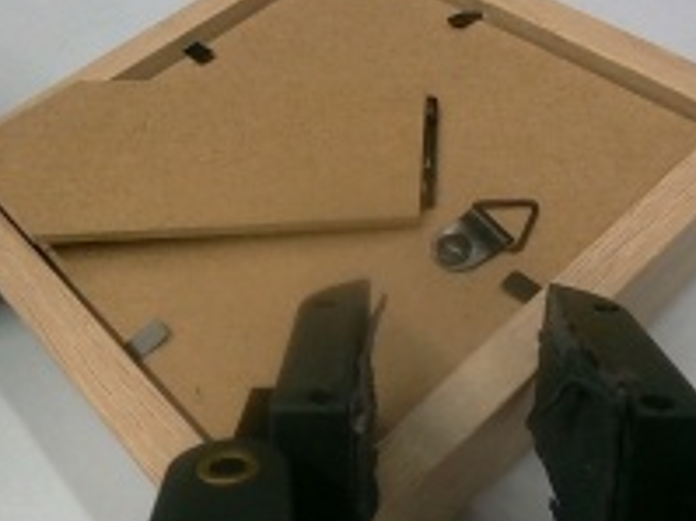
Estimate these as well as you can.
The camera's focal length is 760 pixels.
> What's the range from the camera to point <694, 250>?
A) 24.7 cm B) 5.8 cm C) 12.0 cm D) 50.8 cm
C
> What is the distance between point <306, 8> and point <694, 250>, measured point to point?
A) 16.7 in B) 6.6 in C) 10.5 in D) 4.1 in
D
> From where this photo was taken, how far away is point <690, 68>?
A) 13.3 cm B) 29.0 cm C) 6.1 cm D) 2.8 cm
A
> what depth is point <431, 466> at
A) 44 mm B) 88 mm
B
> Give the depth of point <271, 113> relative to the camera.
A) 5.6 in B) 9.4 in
A
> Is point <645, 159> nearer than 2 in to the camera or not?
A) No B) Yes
A
